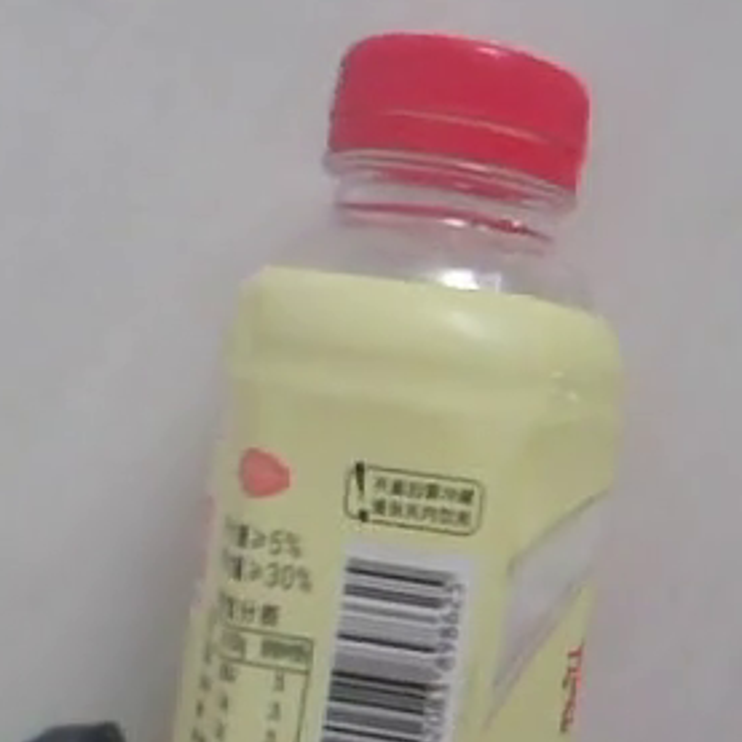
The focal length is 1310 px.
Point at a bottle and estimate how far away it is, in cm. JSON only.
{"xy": [411, 472], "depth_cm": 17.7}
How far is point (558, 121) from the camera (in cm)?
20.4
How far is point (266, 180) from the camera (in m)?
0.24
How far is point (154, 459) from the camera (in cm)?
24.0
